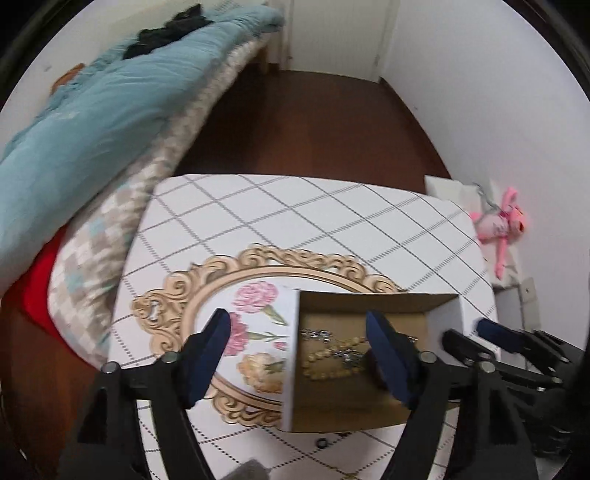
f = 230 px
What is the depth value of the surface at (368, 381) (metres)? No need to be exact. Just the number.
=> 0.21
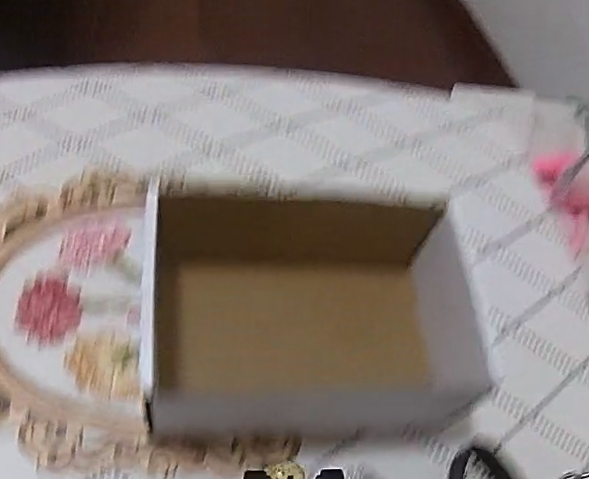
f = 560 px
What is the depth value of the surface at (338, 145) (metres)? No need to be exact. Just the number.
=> 0.45
